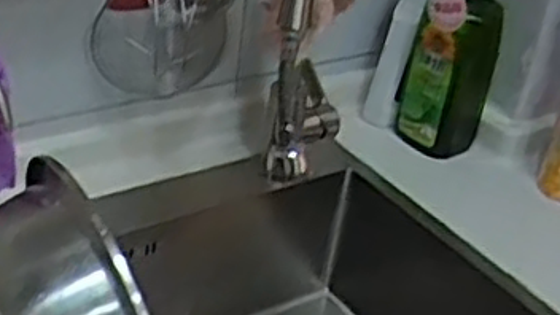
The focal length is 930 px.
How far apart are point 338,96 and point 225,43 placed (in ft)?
0.965

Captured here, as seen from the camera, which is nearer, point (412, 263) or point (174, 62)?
point (174, 62)

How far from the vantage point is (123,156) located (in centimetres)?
114.7

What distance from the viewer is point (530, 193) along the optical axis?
1297 millimetres

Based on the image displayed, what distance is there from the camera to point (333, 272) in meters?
1.216

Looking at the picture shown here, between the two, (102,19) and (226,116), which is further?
(226,116)

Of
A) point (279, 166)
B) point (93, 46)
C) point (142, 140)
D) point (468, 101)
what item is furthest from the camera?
point (468, 101)

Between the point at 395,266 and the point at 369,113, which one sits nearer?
the point at 395,266

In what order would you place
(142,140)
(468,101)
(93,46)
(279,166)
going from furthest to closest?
(468,101) > (142,140) > (93,46) > (279,166)

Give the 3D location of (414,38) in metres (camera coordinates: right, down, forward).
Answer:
(0.169, -0.150, 1.192)

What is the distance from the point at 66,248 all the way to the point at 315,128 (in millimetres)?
495

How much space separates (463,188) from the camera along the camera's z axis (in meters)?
1.287

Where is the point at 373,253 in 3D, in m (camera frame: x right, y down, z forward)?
(0.115, 0.120, 1.179)

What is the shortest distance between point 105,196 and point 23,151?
116 mm

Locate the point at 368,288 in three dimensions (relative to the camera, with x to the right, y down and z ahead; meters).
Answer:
(0.111, 0.166, 1.198)

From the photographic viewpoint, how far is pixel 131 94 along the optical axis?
1072 mm

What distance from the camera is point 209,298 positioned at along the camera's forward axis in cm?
134.9

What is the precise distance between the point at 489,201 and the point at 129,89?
52.5cm

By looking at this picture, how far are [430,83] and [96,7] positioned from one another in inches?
18.18

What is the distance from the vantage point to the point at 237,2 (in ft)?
3.610

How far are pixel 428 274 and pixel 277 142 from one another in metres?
0.359

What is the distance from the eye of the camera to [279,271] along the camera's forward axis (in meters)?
1.329

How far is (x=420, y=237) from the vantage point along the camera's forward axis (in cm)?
113.8
